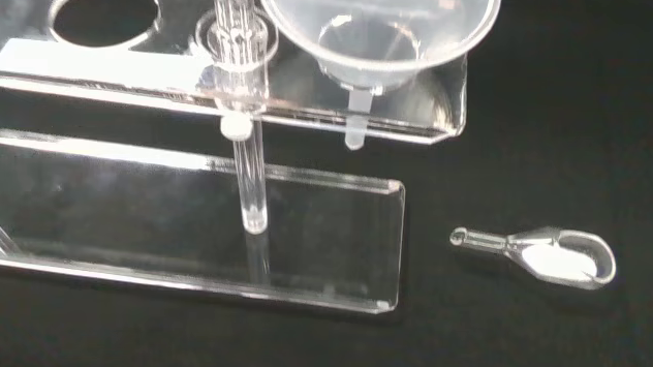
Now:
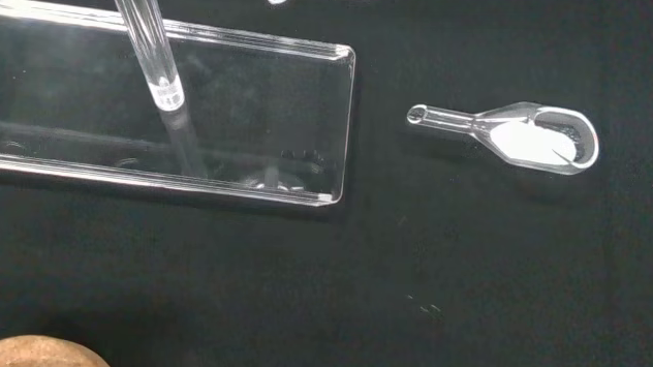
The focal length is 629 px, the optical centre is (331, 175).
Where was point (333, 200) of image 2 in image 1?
[390, 307]
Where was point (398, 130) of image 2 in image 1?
[442, 249]
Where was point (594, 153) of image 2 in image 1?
[612, 270]
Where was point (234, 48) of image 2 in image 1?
[306, 183]
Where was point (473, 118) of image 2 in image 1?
[506, 240]
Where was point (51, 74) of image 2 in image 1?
[162, 205]
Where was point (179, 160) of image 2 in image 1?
[262, 273]
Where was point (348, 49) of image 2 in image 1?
[399, 184]
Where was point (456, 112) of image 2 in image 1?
[491, 234]
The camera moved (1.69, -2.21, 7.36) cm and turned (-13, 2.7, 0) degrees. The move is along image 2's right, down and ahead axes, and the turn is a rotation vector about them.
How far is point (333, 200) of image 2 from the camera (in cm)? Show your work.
Same point in image 1: (390, 307)
Lens distortion: small
With the camera's turn undone = (390, 307) rotated by (13, -2.7, 0) degrees = (359, 162)
Disparity in y = 162 − 200 = -38 px
Pixels from centre = 162 − 175 = -13 px
Depth = (focal length × move down − pixels from centre × move ahead) / disparity = (629 × (-2.21) − (-13) × 7.36) / (-38) = (-1390.09 − (-95.68)) / (-38) = -1294.41 / (-38) = 34.1 cm
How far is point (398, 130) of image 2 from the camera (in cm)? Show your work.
Same point in image 1: (442, 249)
Lens distortion: small
With the camera's turn undone = (442, 249) rotated by (13, -2.7, 0) degrees = (411, 106)
Disparity in y = 106 − 130 = -24 px
Pixels from centre = 106 − 175 = -69 px
Depth = (focal length × move down − pixels from centre × move ahead) / disparity = (629 × (-2.21) − (-69) × 7.36) / (-24) = (-1390.09 − (-507.84)) / (-24) = -882.25 / (-24) = 36.8 cm
